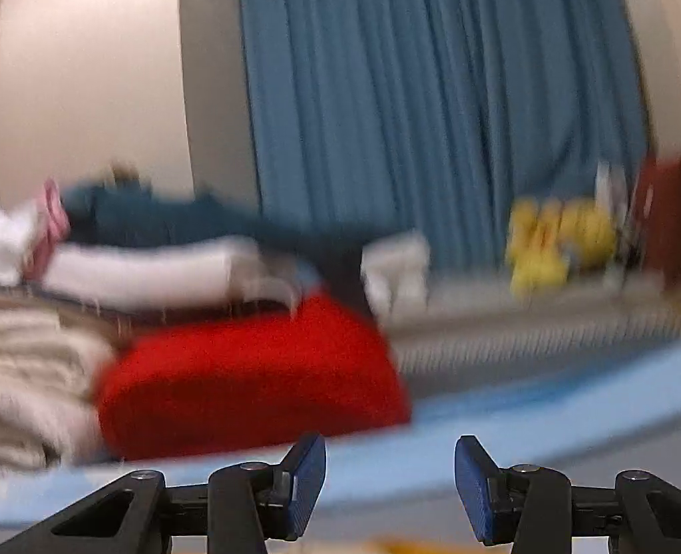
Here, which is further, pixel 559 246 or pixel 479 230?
pixel 479 230

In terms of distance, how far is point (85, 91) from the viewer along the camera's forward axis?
1.371 meters

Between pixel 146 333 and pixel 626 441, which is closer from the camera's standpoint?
pixel 626 441

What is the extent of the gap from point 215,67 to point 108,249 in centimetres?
88.4

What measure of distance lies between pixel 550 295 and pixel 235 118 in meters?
1.280

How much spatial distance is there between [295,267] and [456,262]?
1.058 metres

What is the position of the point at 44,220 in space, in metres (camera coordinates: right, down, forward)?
(-0.682, -0.145, 0.995)

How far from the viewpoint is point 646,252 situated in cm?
126.9

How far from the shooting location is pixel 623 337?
1.177 metres

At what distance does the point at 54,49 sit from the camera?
4.498ft

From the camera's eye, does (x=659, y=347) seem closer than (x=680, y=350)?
No

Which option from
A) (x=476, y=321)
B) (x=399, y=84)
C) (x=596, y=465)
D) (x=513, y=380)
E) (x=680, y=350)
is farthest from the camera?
(x=399, y=84)

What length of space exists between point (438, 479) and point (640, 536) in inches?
28.05

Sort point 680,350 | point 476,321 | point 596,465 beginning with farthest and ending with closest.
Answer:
1. point 476,321
2. point 680,350
3. point 596,465

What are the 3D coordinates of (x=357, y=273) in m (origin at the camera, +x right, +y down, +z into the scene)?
(0.035, -0.007, 1.027)

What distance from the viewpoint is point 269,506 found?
87 mm

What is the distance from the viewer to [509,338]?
1273mm

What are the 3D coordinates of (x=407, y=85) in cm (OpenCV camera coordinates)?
(25.8, -78.6, 191.4)

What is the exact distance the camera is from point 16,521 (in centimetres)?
70.4

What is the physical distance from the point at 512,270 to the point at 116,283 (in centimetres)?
104.5

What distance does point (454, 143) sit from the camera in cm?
191.4

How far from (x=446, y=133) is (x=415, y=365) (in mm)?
1058

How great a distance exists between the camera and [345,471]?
2.476 feet
